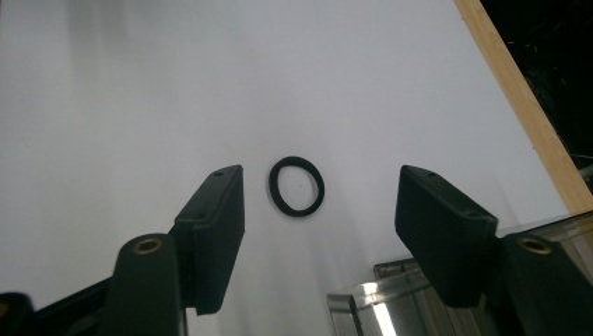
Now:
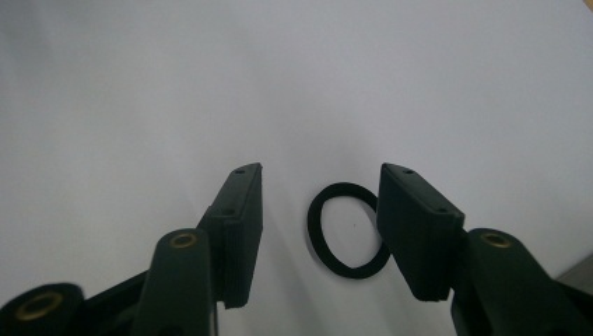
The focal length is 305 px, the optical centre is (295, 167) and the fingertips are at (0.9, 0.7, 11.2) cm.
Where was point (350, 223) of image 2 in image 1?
[297, 184]
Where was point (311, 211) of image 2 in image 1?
[272, 174]
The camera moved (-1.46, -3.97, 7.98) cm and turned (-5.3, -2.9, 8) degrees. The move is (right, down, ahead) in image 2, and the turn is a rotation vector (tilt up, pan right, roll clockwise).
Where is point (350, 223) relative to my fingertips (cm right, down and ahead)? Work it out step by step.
Same point in image 1: (297, 184)
Lens distortion: small
With the camera's turn undone = (297, 184) rotated by (5.3, 2.9, -8) degrees = (313, 154)
Parallax in y = 154 - 223 = -69 px
Pixels from centre = 154 - 167 = -13 px
Depth = (focal length * move down - pixels from centre * move ahead) / parallax = (305 * (-3.97) - (-13) * 7.98) / (-69) = (-1210.85 - (-103.74)) / (-69) = -1107.11 / (-69) = 16.0 cm
Right of the camera = (x - centre x) * depth / focal length = (350 - 295) * 16.0 / 305 = 2.9 cm
Down from the camera = (y - centre y) * depth / focal length = (223 - 167) * 16.0 / 305 = 2.9 cm
From the fingertips = (right, down, depth) - fingertips = (2.9, 2.9, 16.0) - (0.9, 0.7, 11.2) = (2.0, 2.2, 4.8) cm
Is that point where the fingertips would close? no
